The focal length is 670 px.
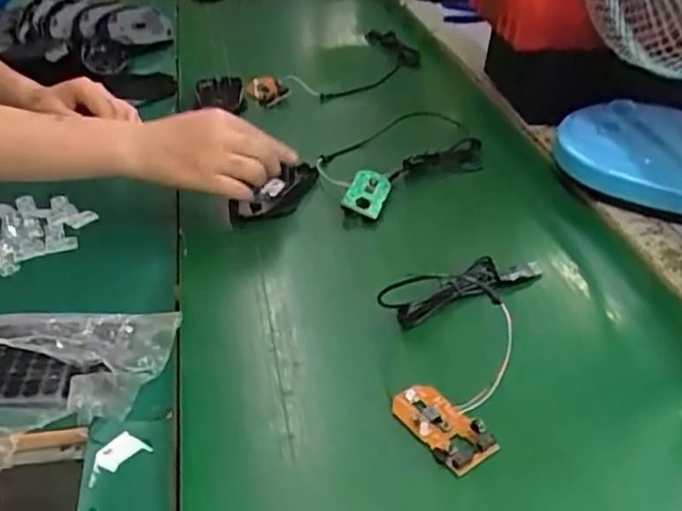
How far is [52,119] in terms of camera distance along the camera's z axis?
0.560 meters

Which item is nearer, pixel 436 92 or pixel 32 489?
pixel 32 489

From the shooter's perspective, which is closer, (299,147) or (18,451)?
(18,451)

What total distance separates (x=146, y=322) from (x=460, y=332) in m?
0.259

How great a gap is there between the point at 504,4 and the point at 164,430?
0.659 m

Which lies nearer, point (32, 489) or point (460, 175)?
point (32, 489)

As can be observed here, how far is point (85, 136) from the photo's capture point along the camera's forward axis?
1.867ft

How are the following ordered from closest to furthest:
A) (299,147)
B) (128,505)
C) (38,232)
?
(128,505) → (38,232) → (299,147)

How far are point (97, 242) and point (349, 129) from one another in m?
0.416

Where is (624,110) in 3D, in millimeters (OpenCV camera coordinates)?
(295, -151, 709)

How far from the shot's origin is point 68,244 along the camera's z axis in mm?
570

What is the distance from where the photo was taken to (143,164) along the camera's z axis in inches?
22.98

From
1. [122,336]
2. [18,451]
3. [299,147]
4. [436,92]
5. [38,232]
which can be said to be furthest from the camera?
[436,92]

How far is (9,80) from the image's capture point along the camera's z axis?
0.778 metres

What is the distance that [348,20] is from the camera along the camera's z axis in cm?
145.5

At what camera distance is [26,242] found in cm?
57.2

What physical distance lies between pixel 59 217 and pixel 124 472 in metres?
0.302

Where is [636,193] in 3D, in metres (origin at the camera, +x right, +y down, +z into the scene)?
(0.281, -0.059, 0.648)

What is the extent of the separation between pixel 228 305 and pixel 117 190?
0.147 metres

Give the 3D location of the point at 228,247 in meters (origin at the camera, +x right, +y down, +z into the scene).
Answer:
(-0.105, -0.008, 0.617)

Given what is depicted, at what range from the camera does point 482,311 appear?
55.9cm

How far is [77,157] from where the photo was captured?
1.912 feet

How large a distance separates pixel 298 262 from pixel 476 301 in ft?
0.554
